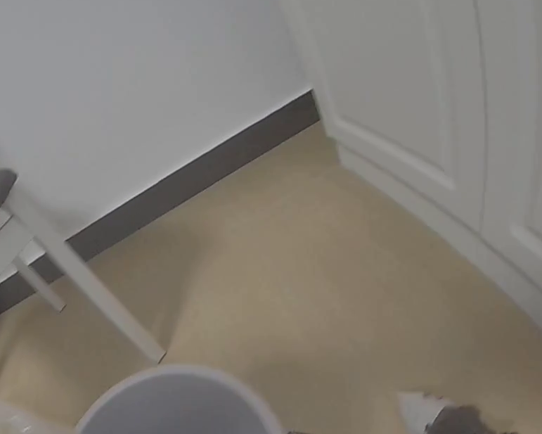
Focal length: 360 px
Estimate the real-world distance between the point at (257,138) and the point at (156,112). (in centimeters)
28.2 centimeters.

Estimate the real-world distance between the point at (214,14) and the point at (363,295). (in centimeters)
65.8 centimeters.

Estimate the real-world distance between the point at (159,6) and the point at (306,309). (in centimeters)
68.0 centimeters.

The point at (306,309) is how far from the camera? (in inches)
24.8 inches.

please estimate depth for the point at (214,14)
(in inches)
31.1 inches.

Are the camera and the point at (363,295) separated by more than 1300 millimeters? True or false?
False.

